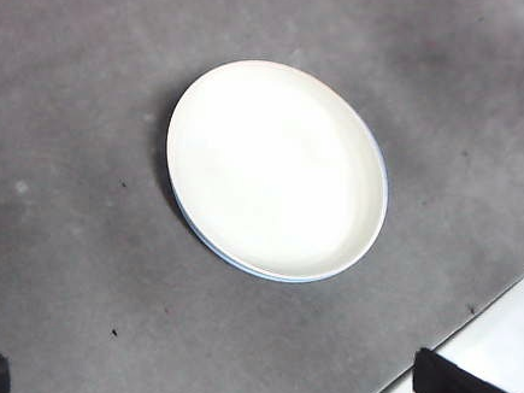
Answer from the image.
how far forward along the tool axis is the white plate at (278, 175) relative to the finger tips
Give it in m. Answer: Looks like 0.367m.
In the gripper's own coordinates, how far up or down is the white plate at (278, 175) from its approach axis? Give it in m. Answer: The gripper should go 0.048m down.
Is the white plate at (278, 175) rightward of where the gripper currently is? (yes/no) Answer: yes
